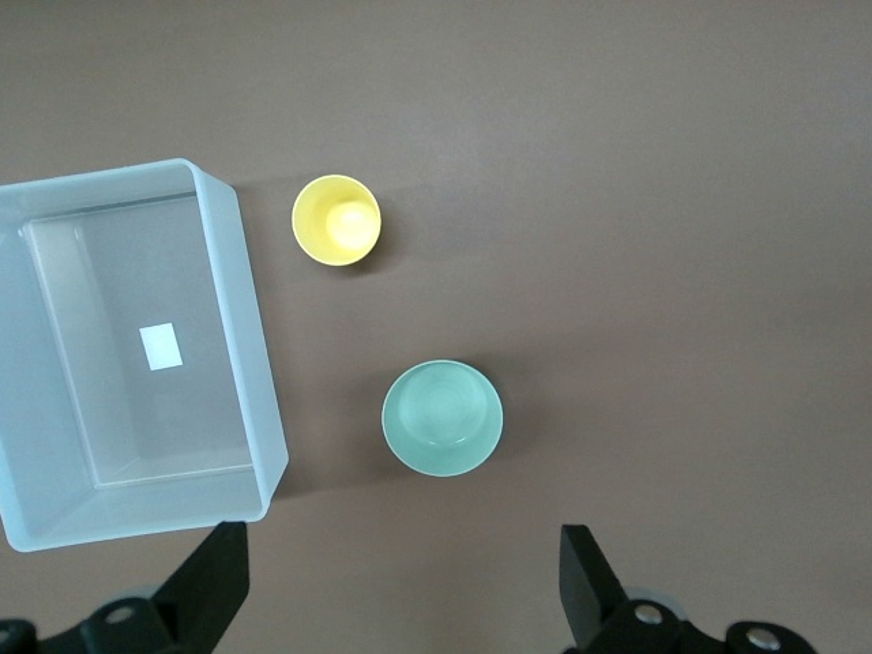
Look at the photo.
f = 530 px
In this image, how far are the gripper's fingertips from the yellow cup near (334,217), in cm?

41.5 cm

Relative to my gripper, is the green bowl near (443,409) on the left or the right?

right

What's the forward offset of the green bowl near (443,409) from the fingertips along the tool axis, in cm?

39.9 cm

